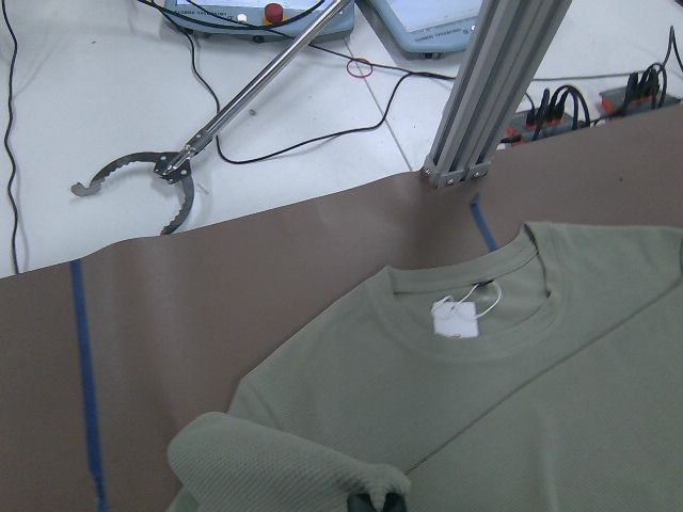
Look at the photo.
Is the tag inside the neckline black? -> No, the tag is white.
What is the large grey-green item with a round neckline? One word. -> Shirt
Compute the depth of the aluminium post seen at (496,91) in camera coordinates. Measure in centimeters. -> 43
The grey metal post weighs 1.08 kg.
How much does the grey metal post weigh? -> 1.08 kg
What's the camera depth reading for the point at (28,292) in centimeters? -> 46
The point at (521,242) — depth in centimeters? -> 52
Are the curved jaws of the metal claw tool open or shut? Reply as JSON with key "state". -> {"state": "open"}
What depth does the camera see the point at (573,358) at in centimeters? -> 46
